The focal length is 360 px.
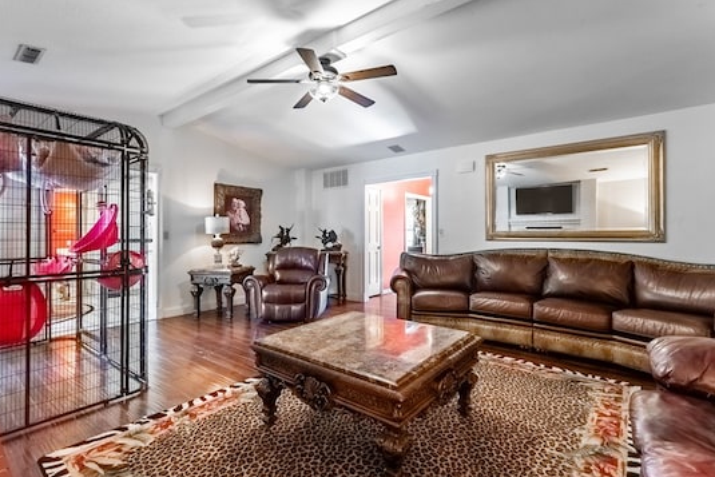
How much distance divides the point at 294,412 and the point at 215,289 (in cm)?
331

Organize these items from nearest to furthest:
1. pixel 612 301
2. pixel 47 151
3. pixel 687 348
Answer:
pixel 687 348
pixel 47 151
pixel 612 301

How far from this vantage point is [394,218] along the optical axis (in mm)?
7459

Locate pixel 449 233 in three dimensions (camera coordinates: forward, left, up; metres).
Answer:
(5.23, -1.30, 0.08)

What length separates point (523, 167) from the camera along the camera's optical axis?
468 centimetres

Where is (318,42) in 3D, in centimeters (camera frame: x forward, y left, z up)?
(295, 33, 163)

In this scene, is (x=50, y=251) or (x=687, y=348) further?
(x=50, y=251)

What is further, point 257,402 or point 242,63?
point 242,63

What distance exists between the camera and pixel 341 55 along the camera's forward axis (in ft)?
9.76

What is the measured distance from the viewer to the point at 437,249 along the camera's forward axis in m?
5.34

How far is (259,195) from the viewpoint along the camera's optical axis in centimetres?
615

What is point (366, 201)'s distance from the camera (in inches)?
247

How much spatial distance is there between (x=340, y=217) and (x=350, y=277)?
3.65 ft

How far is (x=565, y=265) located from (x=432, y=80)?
2391 millimetres

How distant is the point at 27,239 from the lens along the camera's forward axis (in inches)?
75.9

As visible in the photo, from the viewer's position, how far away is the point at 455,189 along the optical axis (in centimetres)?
520

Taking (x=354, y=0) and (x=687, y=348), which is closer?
(x=687, y=348)

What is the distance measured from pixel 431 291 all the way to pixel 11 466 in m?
3.65

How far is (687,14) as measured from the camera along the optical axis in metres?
2.56

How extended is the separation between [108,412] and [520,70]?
13.8 feet

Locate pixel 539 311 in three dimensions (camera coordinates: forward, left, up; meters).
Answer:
(3.55, -1.72, -0.70)

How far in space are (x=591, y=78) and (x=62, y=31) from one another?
14.2 ft

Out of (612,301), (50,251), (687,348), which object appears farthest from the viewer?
(612,301)
